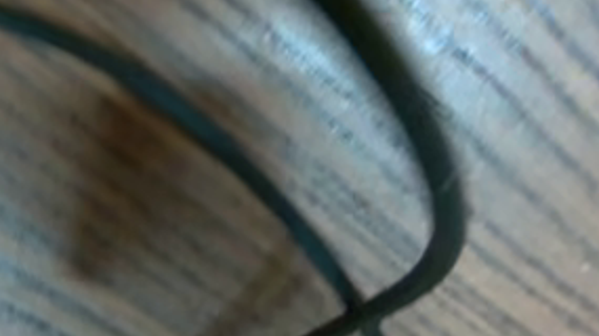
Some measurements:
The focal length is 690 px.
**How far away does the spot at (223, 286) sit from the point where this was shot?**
Roughly 120 millimetres.

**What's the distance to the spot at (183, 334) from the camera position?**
122 millimetres or so.

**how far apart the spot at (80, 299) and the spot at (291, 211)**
Just about 40 millimetres.

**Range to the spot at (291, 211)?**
Approximately 118 millimetres.

